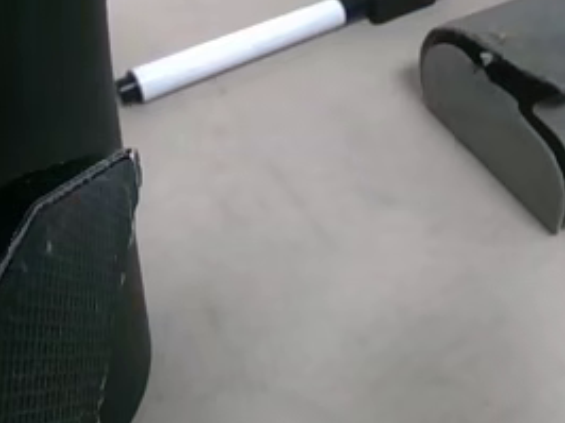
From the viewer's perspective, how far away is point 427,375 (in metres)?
0.153

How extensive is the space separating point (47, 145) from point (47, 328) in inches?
0.89

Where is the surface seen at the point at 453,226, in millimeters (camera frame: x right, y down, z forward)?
(37, 3, 179)

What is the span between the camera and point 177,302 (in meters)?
0.165

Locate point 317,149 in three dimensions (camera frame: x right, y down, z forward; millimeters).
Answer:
(9, -15, 196)

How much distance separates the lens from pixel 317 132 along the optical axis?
200 mm

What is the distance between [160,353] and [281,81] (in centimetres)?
8.5

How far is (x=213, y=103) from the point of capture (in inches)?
8.19

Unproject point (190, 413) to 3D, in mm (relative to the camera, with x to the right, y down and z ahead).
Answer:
(-15, 34, 149)

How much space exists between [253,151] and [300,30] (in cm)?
4.6

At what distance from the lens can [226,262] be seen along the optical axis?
0.172 m

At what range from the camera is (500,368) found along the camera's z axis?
0.500 ft

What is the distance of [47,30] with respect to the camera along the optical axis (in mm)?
87

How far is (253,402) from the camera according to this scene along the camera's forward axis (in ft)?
0.493

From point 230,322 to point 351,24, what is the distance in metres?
0.105

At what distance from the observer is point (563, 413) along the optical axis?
0.146 m
